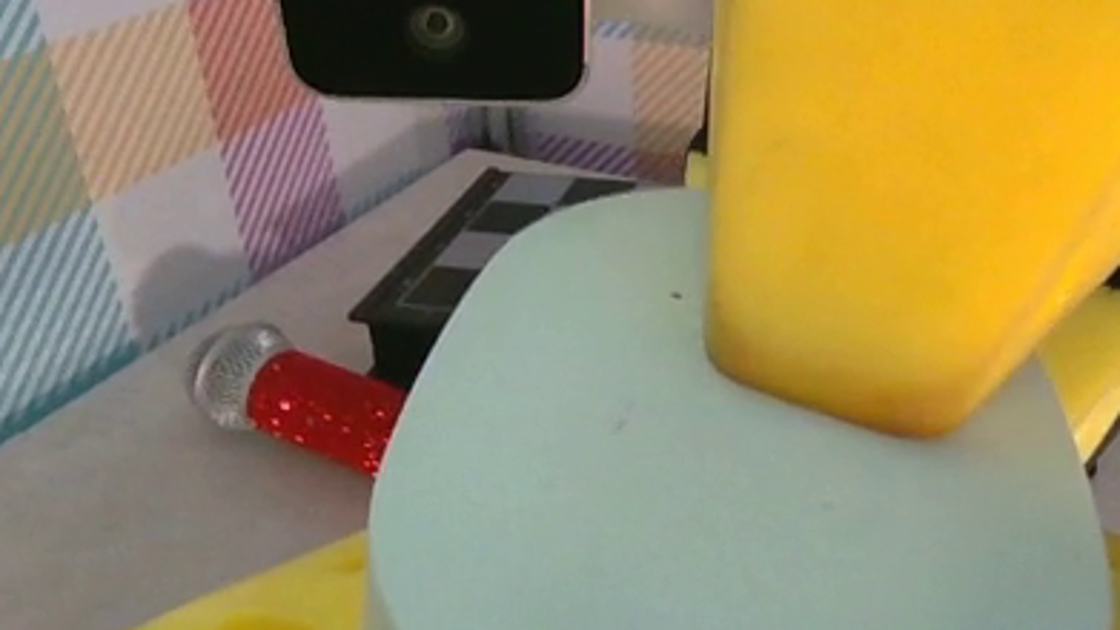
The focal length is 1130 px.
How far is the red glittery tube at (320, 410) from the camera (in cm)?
48.6
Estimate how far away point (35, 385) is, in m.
0.57
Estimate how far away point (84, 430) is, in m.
0.54
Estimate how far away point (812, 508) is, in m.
0.06
